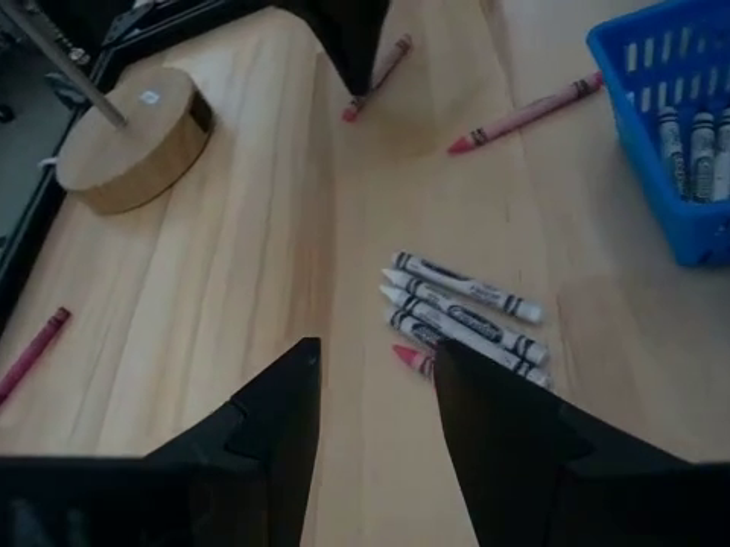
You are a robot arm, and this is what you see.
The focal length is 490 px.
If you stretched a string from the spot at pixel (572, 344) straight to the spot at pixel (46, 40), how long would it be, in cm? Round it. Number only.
39
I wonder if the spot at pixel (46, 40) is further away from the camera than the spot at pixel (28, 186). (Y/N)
N.
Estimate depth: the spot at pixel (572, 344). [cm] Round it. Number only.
21
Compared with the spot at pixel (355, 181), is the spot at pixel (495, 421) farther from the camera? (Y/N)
N.
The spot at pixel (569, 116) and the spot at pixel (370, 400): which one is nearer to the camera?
spot at pixel (370, 400)
